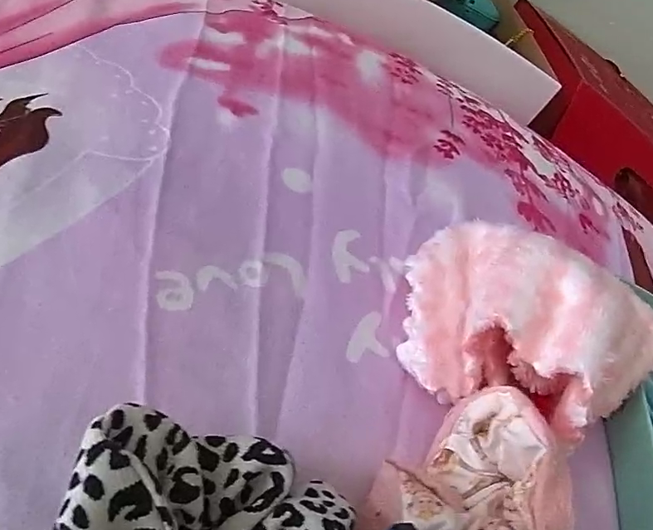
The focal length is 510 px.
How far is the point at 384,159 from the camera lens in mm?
247

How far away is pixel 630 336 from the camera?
0.566ft

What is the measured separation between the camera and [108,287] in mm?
144

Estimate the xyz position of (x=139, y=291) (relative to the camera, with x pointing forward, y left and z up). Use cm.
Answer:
(14.8, 5.6, -0.7)

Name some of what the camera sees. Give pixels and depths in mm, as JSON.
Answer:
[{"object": "leopard-print scrunchie", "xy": [200, 524], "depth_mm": 98}]

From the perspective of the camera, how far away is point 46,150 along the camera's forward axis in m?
0.166

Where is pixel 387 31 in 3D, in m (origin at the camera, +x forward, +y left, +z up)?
(0.359, -0.052, 0.180)

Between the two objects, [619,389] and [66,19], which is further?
[66,19]

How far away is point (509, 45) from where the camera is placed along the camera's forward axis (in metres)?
0.479

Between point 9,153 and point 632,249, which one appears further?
point 632,249

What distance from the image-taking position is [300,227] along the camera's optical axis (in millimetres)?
194

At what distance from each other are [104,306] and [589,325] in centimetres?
14.8

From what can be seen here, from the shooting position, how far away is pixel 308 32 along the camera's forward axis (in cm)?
30.0

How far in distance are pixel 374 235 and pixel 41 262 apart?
0.419 ft

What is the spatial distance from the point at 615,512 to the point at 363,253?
166mm

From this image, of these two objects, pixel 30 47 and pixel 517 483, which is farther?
pixel 30 47

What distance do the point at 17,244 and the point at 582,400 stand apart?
0.177 m

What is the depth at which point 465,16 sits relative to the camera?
0.511m
